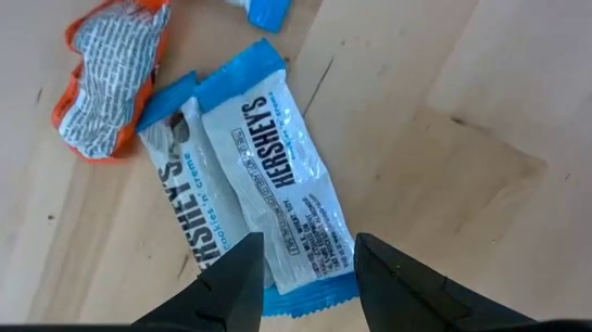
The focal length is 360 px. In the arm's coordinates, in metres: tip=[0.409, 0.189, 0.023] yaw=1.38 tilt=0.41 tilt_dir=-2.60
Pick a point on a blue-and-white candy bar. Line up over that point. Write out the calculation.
Blue-and-white candy bar: at (276, 206)
Going straight down, the gripper lands at: (321, 250)
Offset right in the image ≈ -0.014 m
Offset up in the image ≈ 0.015 m
Image right, in the arm's axes = (cos(yaw), sin(yaw)) = (cos(1.38), sin(1.38)) = (0.190, 0.982)
Image up, in the arm's axes = (-sin(yaw), cos(yaw)) = (-0.982, 0.190)
Move = offset right × image right + offset up × image up = -0.014 × (0.190, 0.982) + 0.015 × (-0.982, 0.190) = (-0.017, -0.011) m
New position = tip + move = (0.409, 0.189) + (-0.017, -0.011) = (0.392, 0.178) m
Length of the move = √((-0.017)² + (-0.011)²) = 0.02025 m
Lined up already (within 0.02 m)? 0.02025 ≥ 0.02, so no
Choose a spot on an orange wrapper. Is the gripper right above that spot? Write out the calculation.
Orange wrapper: at (108, 75)
Going straight down, the gripper lands at: (321, 250)
Offset right in the image ≈ -0.073 m
Offset up in the image ≈ 0.059 m
Image right, in the arm's axes = (cos(yaw), sin(yaw)) = (cos(1.38), sin(1.38)) = (0.190, 0.982)
Image up, in the arm's axes = (-sin(yaw), cos(yaw)) = (-0.982, 0.190)
Move = offset right × image right + offset up × image up = -0.073 × (0.190, 0.982) + 0.059 × (-0.982, 0.190) = (-0.072, -0.060) m
New position = tip + move = (0.409, 0.189) + (-0.072, -0.060) = (0.337, 0.129) m
Length of the move = √((-0.072)² + (-0.060)²) = 0.094 m
Lined up (within 0.02 m)? 0.094 ≥ 0.02, so no
